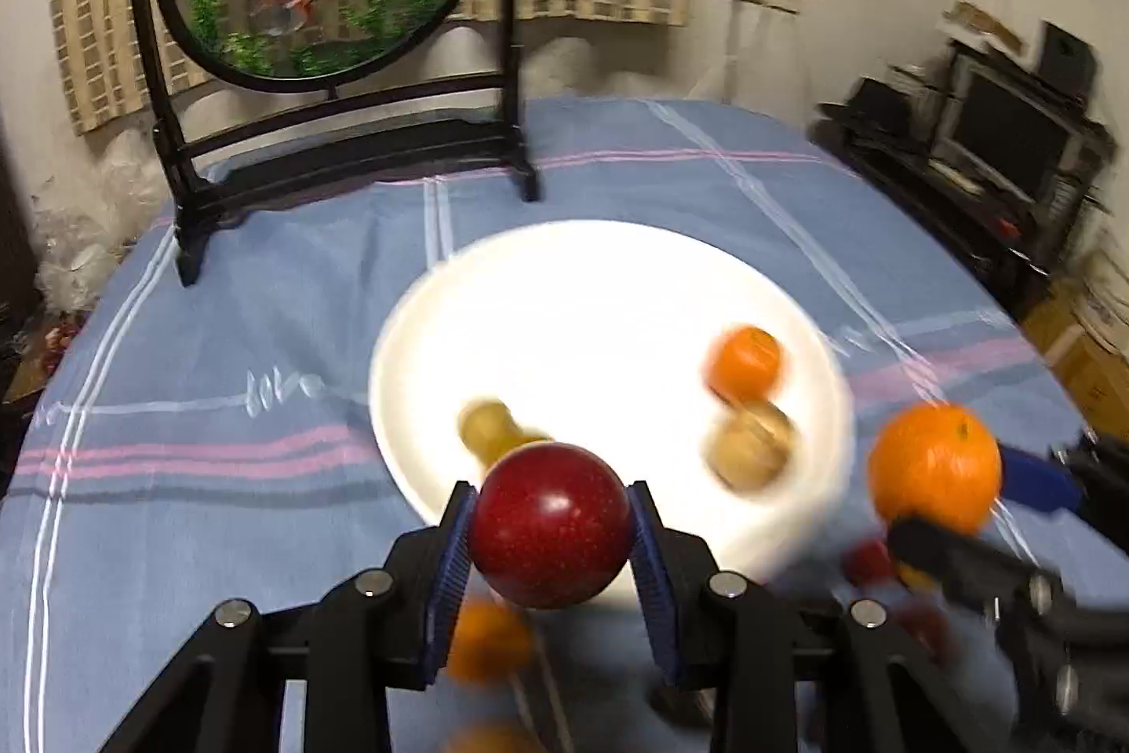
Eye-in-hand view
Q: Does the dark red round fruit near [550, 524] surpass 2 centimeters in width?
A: yes
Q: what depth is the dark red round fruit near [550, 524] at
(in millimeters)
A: 93
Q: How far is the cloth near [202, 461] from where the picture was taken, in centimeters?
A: 22.5
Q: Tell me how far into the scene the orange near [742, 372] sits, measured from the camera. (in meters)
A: 0.239
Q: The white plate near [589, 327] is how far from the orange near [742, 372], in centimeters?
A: 10.1
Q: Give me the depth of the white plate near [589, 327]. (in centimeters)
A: 29.9
